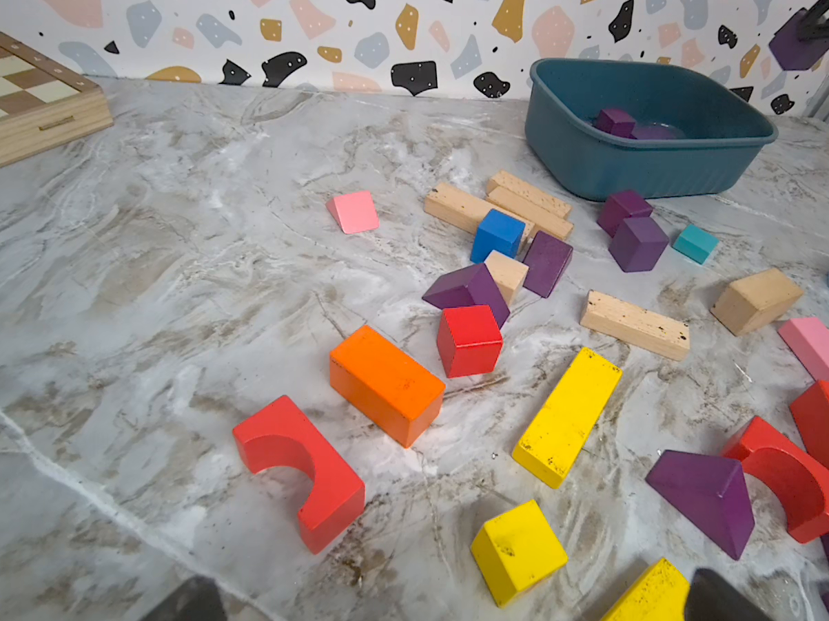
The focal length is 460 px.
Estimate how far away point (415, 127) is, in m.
0.461
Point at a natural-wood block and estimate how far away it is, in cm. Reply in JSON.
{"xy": [759, 296], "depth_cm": 34.0}
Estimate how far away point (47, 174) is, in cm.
32.0
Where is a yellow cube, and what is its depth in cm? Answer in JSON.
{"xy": [519, 554], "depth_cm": 19.1}
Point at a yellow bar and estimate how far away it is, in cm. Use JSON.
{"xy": [552, 443], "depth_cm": 24.4}
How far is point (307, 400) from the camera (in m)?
0.249
